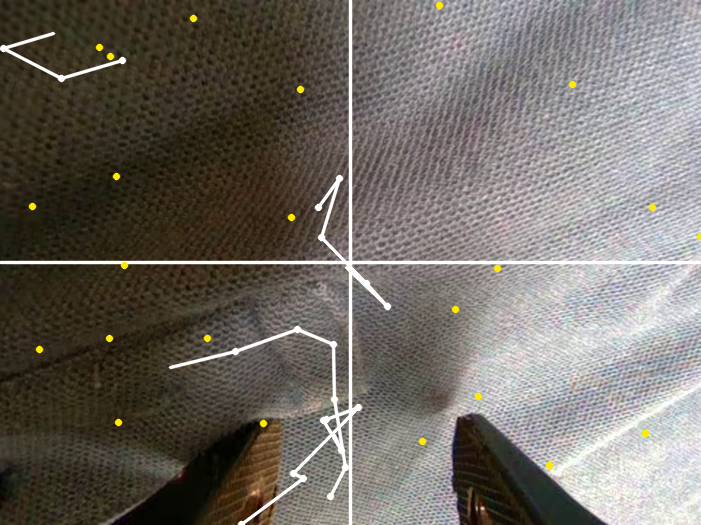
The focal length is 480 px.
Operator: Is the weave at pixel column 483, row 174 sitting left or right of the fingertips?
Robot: right
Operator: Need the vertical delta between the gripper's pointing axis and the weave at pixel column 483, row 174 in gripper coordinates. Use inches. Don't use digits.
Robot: up two inches
